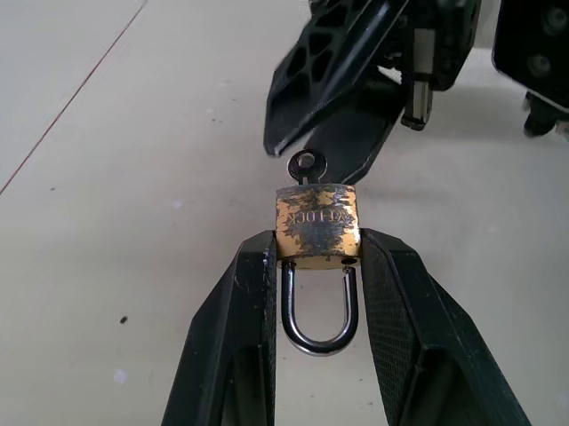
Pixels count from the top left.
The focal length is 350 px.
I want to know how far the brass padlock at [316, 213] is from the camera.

9.8 centimeters

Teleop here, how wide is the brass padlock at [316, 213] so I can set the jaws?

2.3 centimeters

